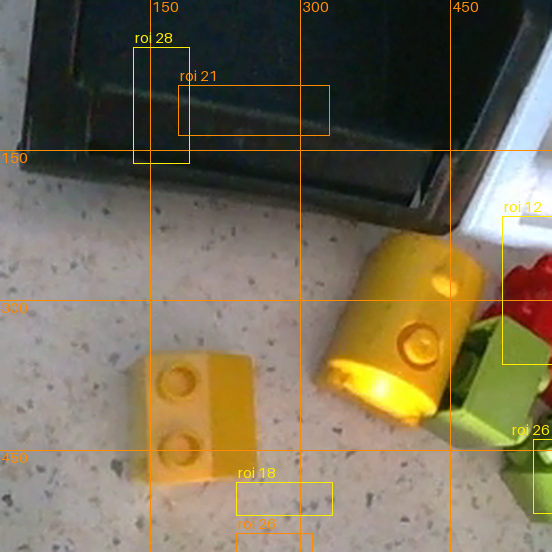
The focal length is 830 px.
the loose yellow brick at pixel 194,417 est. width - 33 millimetres
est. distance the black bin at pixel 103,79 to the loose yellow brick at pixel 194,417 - 83 millimetres
